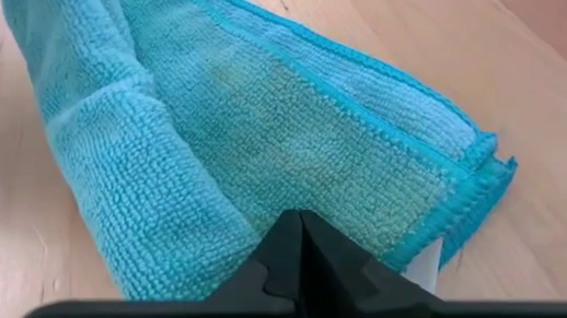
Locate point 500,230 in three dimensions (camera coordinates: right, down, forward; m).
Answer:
(0.061, 0.020, 0.100)

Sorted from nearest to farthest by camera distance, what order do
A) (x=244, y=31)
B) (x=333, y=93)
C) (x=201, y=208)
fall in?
1. (x=201, y=208)
2. (x=333, y=93)
3. (x=244, y=31)

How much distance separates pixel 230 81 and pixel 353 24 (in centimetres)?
5.7

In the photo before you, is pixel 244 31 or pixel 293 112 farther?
pixel 244 31

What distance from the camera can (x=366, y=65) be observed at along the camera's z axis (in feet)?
0.442

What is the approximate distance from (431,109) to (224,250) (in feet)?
0.264

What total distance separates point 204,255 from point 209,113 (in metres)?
0.061

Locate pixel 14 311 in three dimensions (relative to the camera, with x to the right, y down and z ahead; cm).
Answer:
(-9.5, 5.4, 11.9)

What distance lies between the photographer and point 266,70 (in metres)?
0.142

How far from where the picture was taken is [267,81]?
0.458 ft

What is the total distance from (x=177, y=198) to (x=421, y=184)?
7.4 cm

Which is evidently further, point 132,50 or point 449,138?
point 132,50

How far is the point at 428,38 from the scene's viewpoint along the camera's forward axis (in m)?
0.138

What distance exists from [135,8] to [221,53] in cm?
6.4

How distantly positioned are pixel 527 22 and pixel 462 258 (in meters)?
0.092

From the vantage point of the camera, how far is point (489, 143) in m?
0.110

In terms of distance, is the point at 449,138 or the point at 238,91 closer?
the point at 449,138

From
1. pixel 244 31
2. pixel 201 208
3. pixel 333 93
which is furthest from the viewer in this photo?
pixel 244 31

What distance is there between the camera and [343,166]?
117mm

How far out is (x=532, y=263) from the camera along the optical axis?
0.308 feet

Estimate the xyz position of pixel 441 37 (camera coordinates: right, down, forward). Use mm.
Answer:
(60, -46, 137)

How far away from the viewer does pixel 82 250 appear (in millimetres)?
125

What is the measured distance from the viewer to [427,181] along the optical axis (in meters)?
0.107
